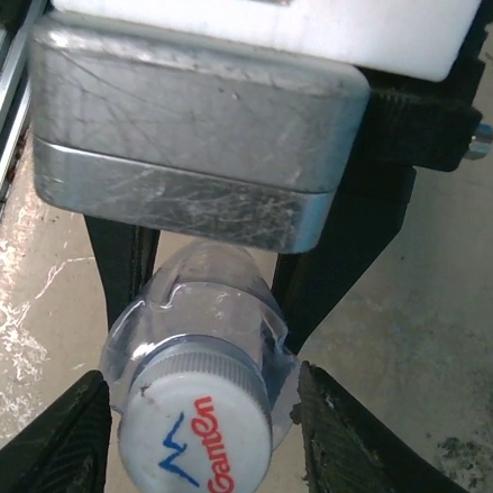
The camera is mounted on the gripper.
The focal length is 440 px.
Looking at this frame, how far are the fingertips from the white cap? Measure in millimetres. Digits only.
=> 11
